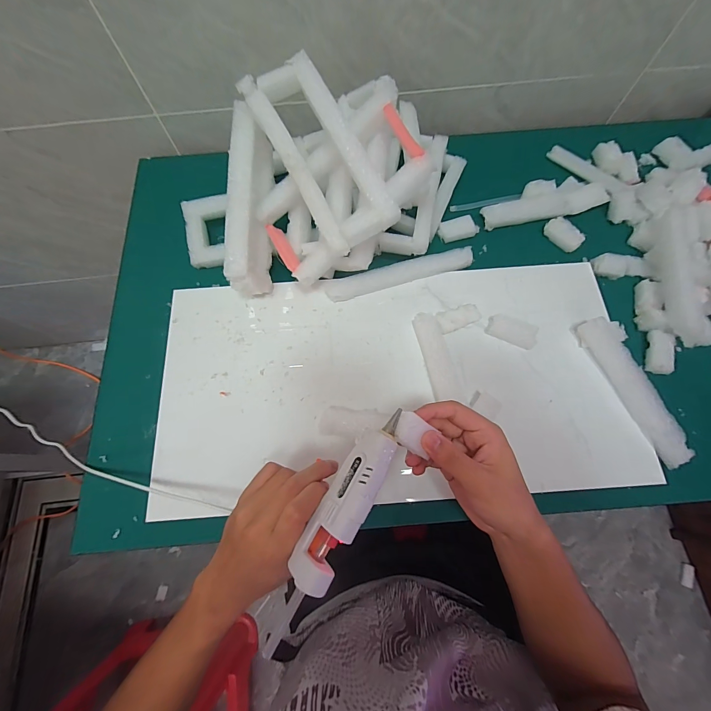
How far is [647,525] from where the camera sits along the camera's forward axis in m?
0.972

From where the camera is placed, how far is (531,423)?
403 mm

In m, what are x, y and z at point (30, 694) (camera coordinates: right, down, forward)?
(-0.844, 0.881, 0.858)

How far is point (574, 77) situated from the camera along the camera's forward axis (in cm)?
53.1

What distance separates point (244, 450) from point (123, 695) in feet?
0.721

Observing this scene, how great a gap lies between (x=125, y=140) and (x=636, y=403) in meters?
0.893

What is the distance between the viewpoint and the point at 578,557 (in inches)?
36.97

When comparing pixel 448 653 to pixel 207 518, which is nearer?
pixel 448 653

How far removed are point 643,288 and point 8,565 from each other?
164.4cm

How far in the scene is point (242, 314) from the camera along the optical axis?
45.4 centimetres

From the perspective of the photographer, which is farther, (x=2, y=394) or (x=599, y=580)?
(x=2, y=394)

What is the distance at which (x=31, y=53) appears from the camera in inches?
16.73

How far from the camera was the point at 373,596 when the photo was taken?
0.383 meters

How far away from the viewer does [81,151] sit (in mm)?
577

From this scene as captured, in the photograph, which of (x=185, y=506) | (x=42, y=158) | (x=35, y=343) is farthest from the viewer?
(x=35, y=343)

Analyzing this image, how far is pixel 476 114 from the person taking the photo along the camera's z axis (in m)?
0.559

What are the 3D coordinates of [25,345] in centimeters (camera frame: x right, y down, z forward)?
(-116.5, -3.6, 116.7)

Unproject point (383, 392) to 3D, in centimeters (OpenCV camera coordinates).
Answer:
(3.6, 4.7, 42.3)

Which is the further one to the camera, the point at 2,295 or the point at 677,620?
the point at 2,295

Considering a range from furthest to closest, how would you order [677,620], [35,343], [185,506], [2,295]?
[35,343] → [2,295] → [677,620] → [185,506]

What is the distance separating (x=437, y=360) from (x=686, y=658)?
3.906 feet

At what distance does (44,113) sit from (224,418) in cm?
54.5

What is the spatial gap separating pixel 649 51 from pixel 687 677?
1405 mm
